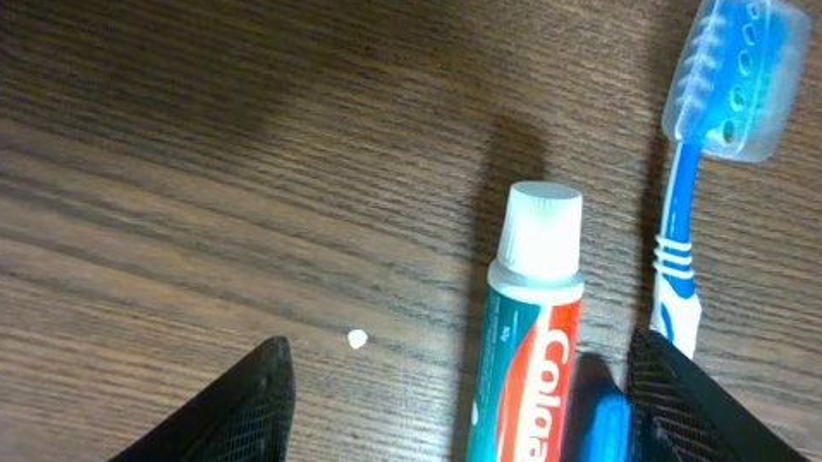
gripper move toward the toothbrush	Right 0.06 metres, up 0.04 metres and forward 0.05 metres
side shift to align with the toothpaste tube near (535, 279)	Right 0.02 metres
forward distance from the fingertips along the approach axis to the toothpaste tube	0.03 metres
